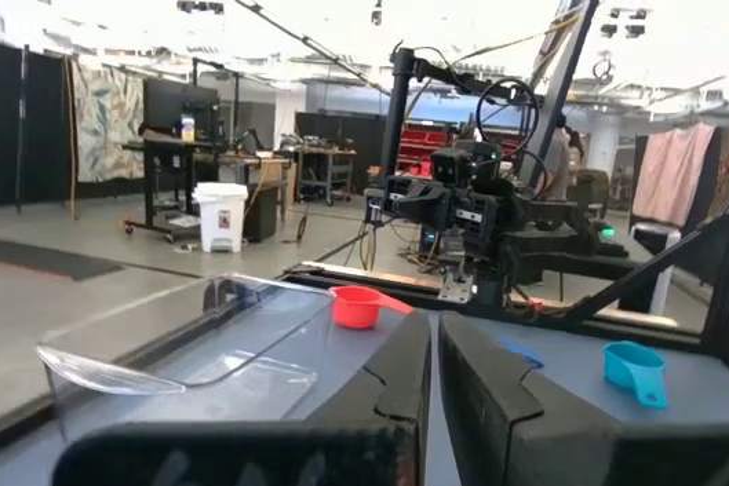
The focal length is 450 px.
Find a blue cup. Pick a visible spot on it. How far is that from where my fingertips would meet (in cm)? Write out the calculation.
Where the fingertips would meet: pixel (435, 330), depth ≈ 11.0 cm
Blue cup: pixel (627, 376), depth ≈ 57.2 cm
Ahead = object depth − fingertip depth = 57.2 − 11.0 = 46.2 cm
Right of the fingertips ≈ 29.1 cm
Down from the fingertips ≈ 14.1 cm
Straight-line distance = √(ahead² + right² + down²) = √(46.2² + 29.1² + 14.1²) = 56.4 cm
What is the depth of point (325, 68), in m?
5.406
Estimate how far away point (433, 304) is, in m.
0.816
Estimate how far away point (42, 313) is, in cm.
270.6
